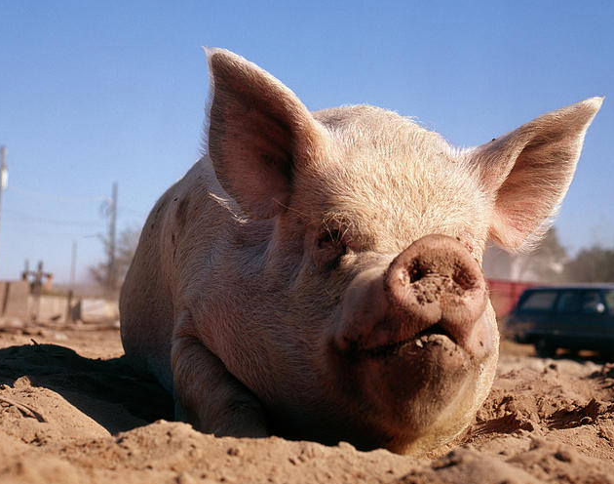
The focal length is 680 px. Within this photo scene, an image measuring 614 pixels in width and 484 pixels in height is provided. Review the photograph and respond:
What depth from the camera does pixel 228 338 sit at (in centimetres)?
365

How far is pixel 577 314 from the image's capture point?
15735mm

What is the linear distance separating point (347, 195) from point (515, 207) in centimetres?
153

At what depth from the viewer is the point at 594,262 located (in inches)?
2065

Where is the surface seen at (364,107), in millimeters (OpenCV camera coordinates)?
(383, -885, 4480)

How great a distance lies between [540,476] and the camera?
2.22m

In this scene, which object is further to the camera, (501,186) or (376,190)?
(501,186)

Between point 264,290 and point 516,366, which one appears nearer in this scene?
point 264,290

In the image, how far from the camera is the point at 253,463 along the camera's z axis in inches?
90.9

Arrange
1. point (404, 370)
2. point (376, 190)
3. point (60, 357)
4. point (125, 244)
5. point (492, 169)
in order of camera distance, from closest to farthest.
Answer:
1. point (404, 370)
2. point (376, 190)
3. point (492, 169)
4. point (60, 357)
5. point (125, 244)

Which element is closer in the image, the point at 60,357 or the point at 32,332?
the point at 60,357

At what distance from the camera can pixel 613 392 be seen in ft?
18.5

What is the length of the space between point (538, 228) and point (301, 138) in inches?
69.0

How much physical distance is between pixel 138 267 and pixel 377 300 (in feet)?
13.8

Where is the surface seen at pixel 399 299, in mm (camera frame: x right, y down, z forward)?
(328, 202, 2422)

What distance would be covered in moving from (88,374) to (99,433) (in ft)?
5.99

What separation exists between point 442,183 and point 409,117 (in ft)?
3.62

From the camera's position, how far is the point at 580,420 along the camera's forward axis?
4.18 meters

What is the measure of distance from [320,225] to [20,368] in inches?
112

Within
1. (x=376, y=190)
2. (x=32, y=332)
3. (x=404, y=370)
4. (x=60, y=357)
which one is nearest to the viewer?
(x=404, y=370)

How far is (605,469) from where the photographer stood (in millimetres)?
2408

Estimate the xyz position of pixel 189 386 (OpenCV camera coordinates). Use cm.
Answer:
(-66, 81, 384)

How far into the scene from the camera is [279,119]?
3650 millimetres
